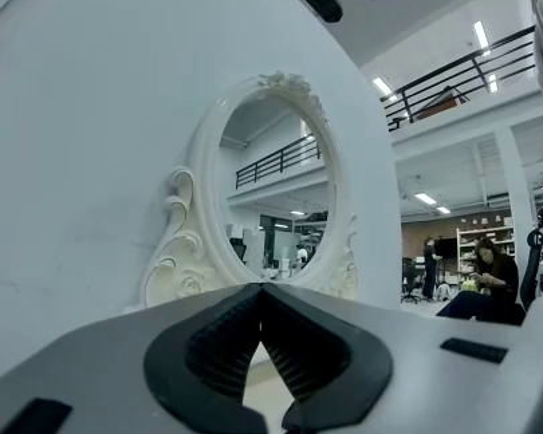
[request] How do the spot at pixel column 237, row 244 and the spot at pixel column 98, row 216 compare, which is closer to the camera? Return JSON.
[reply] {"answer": "spot at pixel column 98, row 216"}
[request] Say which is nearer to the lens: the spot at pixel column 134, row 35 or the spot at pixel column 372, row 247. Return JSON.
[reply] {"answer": "spot at pixel column 134, row 35"}
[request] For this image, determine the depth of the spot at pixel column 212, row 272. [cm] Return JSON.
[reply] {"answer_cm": 41.9}
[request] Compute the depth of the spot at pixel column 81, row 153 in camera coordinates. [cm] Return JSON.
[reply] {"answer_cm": 28.7}
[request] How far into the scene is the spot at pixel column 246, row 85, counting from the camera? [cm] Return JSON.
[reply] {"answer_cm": 47.7}
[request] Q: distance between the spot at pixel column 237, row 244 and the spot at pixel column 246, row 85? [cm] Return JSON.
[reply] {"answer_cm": 43.2}
